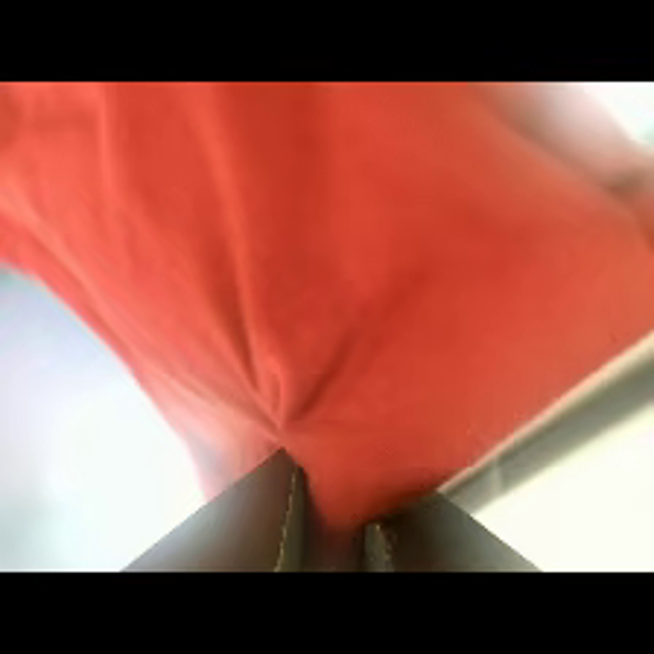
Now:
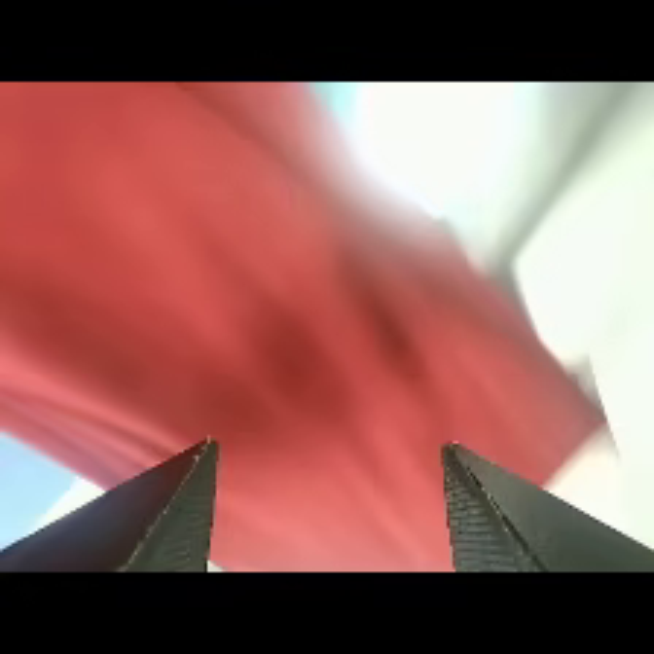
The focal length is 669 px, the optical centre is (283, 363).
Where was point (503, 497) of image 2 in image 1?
on the gripper
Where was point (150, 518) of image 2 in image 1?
on the gripper
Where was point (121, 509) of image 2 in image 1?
on the gripper
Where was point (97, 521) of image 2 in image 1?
on the gripper
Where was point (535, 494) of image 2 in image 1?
on the gripper
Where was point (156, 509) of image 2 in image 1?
on the gripper
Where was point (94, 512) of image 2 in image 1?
on the gripper
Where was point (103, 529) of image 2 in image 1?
on the gripper
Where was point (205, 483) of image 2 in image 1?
on the gripper
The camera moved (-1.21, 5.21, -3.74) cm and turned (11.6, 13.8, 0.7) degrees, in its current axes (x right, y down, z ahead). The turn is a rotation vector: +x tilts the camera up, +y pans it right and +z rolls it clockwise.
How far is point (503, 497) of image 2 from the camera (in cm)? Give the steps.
Match in image 1: it moves with the camera, so can't triangulate
Estimated depth ≈ 13.2 cm
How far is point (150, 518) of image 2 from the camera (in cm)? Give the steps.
Match in image 1: it moves with the camera, so can't triangulate
Estimated depth ≈ 12.5 cm
